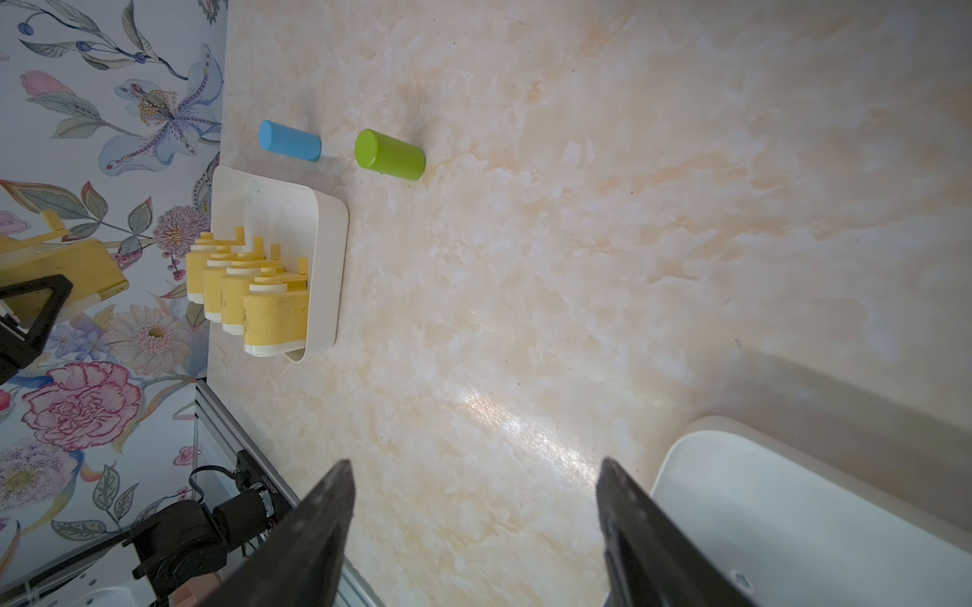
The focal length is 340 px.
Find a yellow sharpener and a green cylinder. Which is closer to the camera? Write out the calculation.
Yellow sharpener: pixel (278, 298), depth ≈ 34.9 cm
Green cylinder: pixel (382, 155), depth ≈ 27.6 cm
Comparison: 27.6 < 34.9
Answer: green cylinder
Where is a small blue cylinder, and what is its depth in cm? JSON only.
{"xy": [281, 140], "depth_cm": 36.8}
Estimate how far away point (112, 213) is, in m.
0.52
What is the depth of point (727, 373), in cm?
19.8
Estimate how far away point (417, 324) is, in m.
0.33
